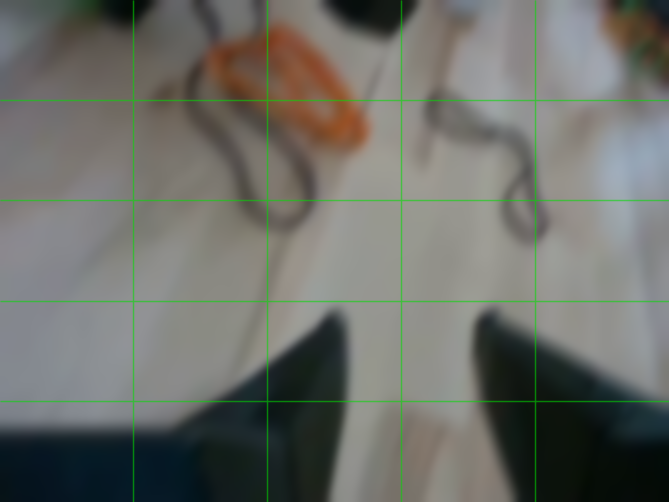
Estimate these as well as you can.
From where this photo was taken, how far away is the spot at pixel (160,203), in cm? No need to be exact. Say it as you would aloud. Seventeen centimetres.
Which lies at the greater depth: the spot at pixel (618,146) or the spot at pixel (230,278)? The spot at pixel (618,146).
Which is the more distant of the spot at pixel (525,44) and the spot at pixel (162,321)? The spot at pixel (525,44).
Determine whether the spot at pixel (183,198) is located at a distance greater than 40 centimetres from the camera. No.
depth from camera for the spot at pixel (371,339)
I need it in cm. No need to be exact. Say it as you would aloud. Nineteen centimetres.
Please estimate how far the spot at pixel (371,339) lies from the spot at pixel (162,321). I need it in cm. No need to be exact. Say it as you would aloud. Eight centimetres.
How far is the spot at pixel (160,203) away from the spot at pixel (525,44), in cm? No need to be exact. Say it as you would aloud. Thirty-four centimetres.
